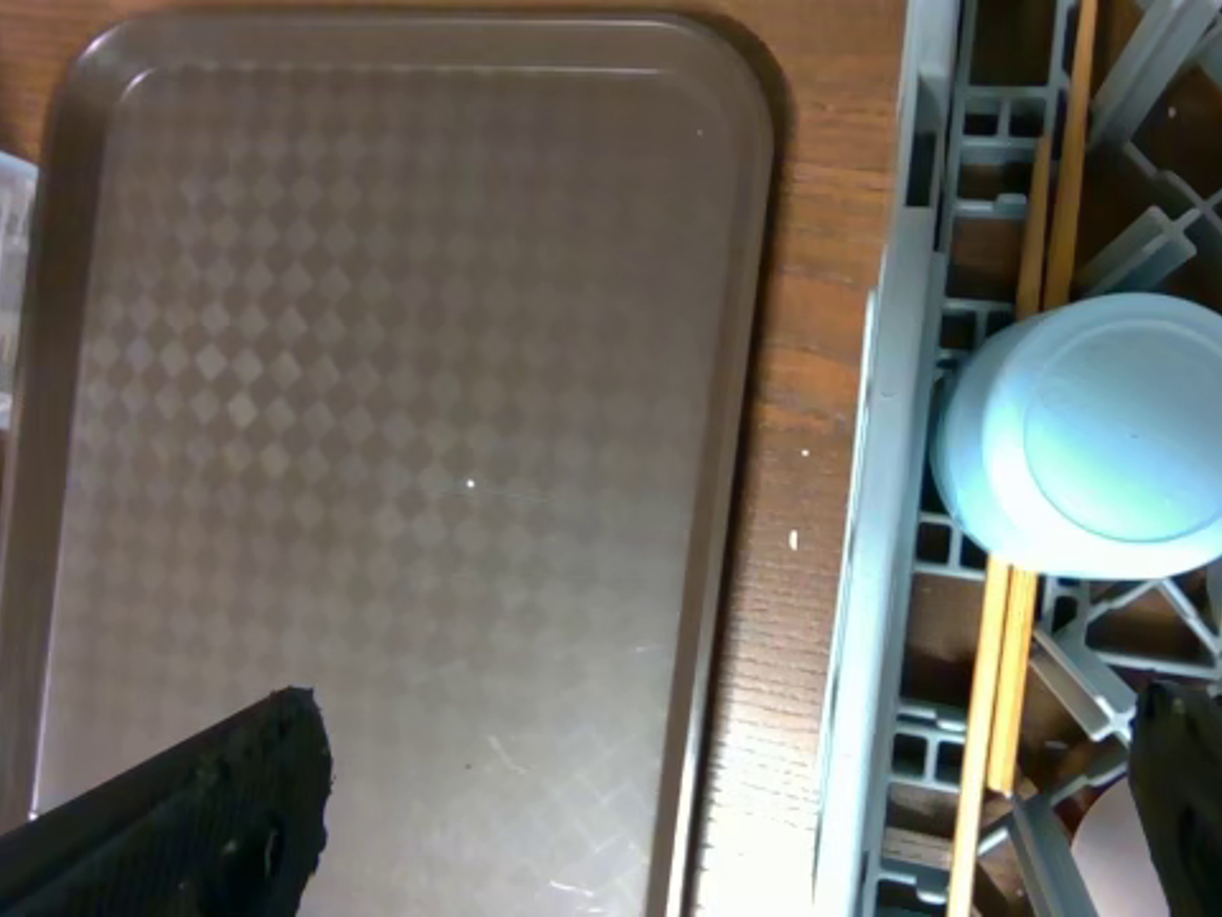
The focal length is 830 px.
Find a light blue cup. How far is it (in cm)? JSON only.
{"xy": [1111, 441], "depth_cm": 16.0}
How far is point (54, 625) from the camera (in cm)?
34.5
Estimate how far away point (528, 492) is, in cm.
29.9
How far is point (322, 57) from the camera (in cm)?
31.8
